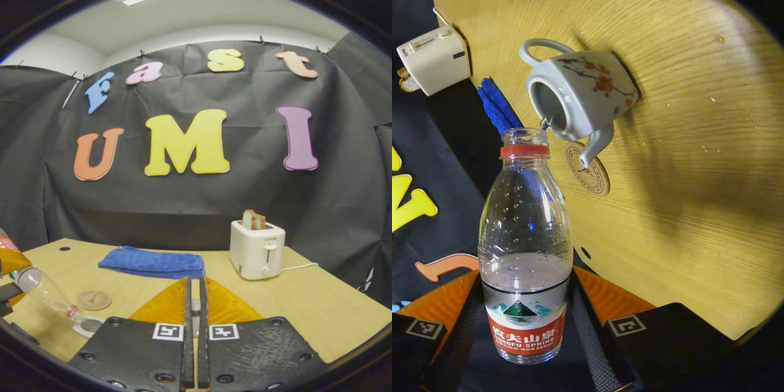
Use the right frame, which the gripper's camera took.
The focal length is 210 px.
The image puts the open teapot @ (x=582, y=92) at a depth of 9.2cm.
Looking at the round coaster @ (x=593, y=175) and the surface at (x=617, y=137), the camera sits closer to the surface at (x=617, y=137).
The surface at (x=400, y=98) appears at a camera distance of 34.4cm.
In camera coordinates, the surface at (x=525, y=232) has a depth of 9.2cm.
The depth of the wooden table @ (x=698, y=162) is 12.2cm.
